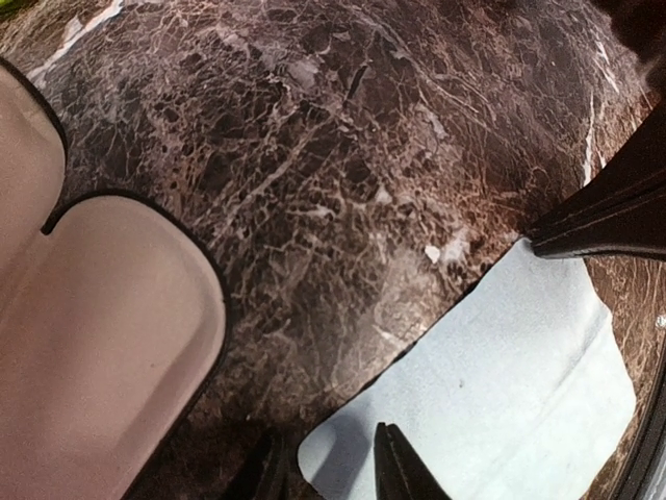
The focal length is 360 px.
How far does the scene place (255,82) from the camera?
0.357ft

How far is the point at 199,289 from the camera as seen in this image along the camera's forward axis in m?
0.080

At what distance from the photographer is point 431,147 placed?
0.391 feet

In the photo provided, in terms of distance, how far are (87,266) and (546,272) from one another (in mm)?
157

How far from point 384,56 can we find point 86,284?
0.126 meters

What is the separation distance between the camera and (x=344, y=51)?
11.8 centimetres

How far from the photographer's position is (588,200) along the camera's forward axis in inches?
3.52

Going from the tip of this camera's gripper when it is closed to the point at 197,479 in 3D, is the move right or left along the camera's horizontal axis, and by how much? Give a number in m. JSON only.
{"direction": "left", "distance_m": 0.041}

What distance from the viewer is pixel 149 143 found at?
0.099m

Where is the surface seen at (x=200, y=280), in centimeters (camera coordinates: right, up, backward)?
(-2.8, -0.7, -7.9)

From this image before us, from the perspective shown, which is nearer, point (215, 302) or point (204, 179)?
point (215, 302)

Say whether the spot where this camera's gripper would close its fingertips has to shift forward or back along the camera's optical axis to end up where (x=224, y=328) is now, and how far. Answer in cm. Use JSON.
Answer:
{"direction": "back", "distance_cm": 1.7}

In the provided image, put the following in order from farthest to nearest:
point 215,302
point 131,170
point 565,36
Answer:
point 565,36
point 131,170
point 215,302

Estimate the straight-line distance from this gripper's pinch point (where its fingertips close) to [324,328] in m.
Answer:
0.033

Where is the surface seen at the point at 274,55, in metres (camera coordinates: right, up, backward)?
(-0.017, 0.068, -0.112)

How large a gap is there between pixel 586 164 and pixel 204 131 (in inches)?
6.71

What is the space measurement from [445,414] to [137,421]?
96 mm

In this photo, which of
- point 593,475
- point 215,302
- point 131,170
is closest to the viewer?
point 215,302

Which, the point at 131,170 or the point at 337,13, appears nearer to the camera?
the point at 131,170

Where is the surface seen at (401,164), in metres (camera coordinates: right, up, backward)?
(0.026, 0.029, -0.116)

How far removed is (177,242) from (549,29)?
8.75 inches

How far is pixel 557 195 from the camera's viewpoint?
131mm

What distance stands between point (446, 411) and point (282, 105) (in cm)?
11.5

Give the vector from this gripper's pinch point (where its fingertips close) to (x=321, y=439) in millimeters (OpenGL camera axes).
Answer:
(-3, -3, -6)

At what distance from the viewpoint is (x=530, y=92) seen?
0.137 meters

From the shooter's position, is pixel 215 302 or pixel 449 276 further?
pixel 449 276

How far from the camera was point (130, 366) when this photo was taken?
0.270ft
